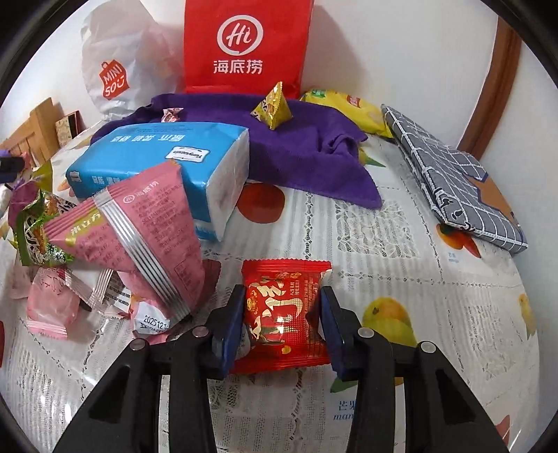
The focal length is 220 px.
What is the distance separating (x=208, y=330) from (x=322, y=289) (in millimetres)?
59

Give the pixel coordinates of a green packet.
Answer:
(38, 227)

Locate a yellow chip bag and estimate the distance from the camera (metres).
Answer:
(348,111), 0.329 metres

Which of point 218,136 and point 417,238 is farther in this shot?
point 417,238

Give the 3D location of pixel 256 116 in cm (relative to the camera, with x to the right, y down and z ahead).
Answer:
(-4.3, -19.0, 29.9)

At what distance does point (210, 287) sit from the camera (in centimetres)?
11.3

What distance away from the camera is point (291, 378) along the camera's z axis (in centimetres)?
9.3

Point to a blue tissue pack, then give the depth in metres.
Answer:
[152, 150], 0.118 metres

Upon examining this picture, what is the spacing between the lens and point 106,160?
0.364ft

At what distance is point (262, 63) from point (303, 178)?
0.851 ft

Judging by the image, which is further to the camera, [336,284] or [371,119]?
[371,119]

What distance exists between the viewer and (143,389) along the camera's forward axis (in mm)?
45

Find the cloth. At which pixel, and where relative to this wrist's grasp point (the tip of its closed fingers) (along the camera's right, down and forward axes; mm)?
[296, 149], offset (11, -114, 49)

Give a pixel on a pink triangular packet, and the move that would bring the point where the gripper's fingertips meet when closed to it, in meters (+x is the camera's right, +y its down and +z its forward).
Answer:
[139, 229], offset (-0.061, -0.040, -0.055)

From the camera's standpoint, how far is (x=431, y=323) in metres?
0.12

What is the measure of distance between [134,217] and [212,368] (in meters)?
0.07

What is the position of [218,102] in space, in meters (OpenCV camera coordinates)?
(-0.116, -0.242, 0.316)

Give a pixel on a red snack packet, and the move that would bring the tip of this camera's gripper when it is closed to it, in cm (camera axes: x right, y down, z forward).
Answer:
[283, 313], offset (-0.1, -0.2, -3.7)

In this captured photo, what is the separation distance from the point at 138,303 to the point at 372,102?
0.54m

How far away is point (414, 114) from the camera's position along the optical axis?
38.3 centimetres

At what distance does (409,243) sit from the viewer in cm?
17.1

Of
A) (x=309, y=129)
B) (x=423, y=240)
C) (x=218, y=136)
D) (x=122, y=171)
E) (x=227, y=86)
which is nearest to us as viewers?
(x=122, y=171)

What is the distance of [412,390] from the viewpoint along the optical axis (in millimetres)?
52
